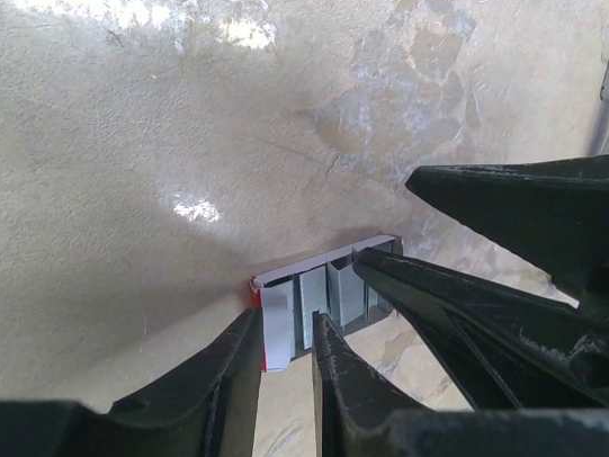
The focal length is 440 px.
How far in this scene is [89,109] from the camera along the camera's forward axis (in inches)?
4.62

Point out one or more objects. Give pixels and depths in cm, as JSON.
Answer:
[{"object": "staples", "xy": [313, 301], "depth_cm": 17.4}, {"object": "red-edged card tray", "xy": [332, 256], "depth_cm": 17.9}]

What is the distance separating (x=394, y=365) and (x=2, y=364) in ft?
0.59

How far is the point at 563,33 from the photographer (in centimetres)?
23.0

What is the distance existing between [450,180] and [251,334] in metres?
0.09

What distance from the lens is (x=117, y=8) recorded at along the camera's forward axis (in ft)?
0.38

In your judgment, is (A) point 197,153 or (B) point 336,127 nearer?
(A) point 197,153

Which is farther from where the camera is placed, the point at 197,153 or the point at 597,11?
the point at 597,11

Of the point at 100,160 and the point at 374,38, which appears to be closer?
the point at 100,160

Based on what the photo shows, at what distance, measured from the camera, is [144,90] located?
0.12 m

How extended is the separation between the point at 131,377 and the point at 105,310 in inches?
1.11

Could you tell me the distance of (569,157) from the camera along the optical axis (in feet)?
0.90

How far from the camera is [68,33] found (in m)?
0.11

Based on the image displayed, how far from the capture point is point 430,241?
219 millimetres

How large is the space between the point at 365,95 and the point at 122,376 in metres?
0.13

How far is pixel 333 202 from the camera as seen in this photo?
175 millimetres

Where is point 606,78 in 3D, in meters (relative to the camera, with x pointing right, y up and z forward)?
(0.186, 0.093, 0.269)

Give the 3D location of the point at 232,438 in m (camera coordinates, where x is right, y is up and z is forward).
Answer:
(-0.016, -0.047, 0.097)
